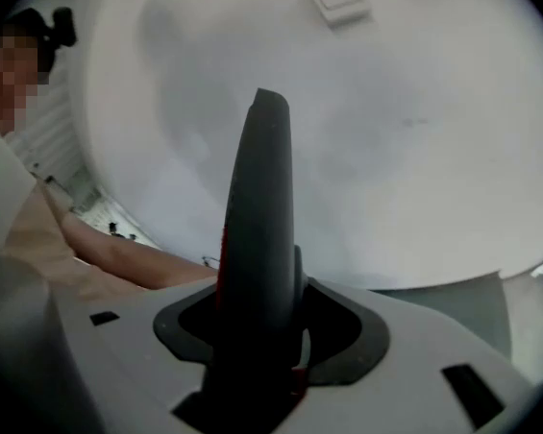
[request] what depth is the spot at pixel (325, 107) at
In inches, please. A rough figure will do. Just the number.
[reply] 10
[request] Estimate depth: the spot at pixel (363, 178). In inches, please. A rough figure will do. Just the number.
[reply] 13
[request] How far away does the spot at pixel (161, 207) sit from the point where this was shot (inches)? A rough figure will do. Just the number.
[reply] 39
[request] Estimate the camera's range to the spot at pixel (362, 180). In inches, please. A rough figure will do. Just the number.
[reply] 14
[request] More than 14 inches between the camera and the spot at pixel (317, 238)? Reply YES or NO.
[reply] YES
